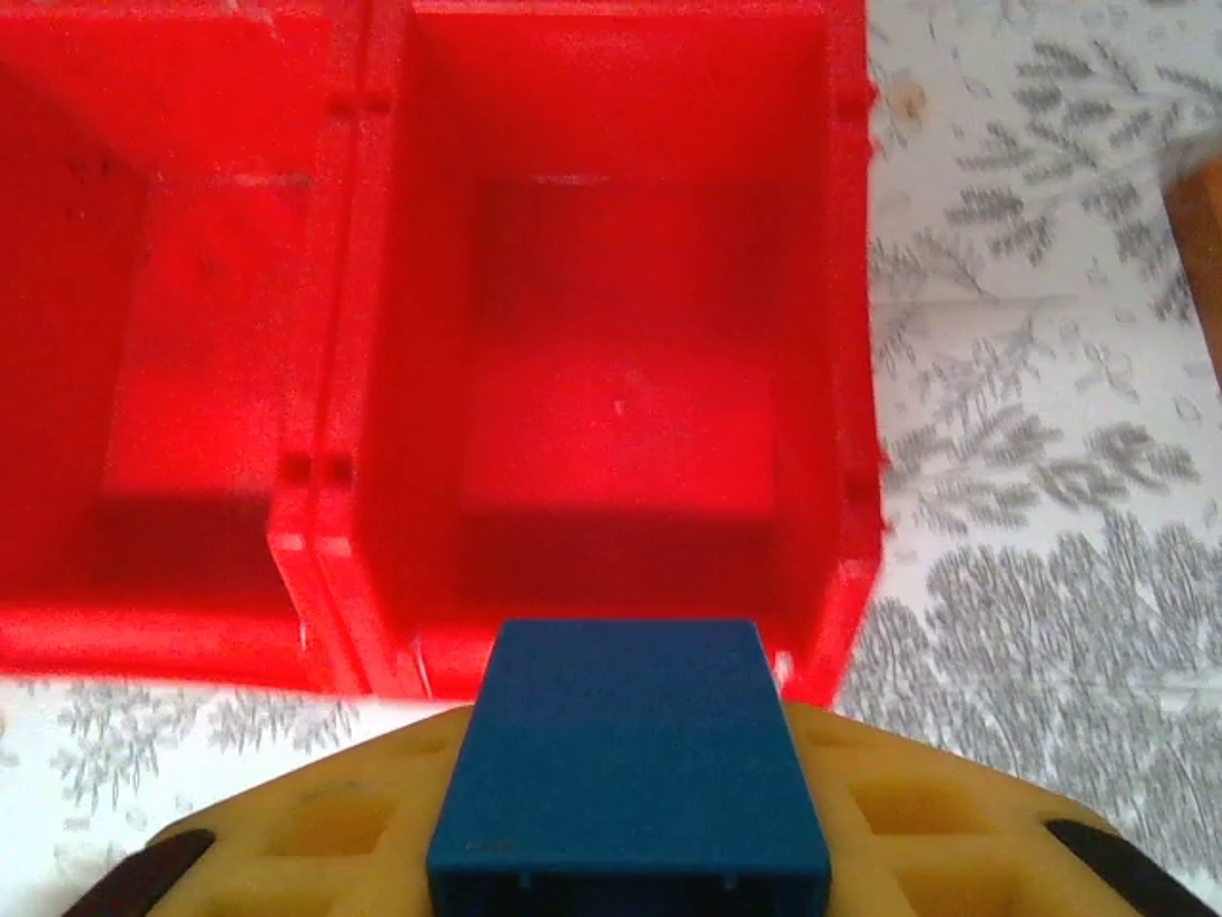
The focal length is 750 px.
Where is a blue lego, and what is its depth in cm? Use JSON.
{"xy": [631, 784], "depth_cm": 6.7}
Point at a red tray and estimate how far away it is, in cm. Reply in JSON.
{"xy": [430, 323], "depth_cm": 20.2}
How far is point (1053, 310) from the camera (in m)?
0.237
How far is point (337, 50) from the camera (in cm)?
17.9
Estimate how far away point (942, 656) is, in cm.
22.3
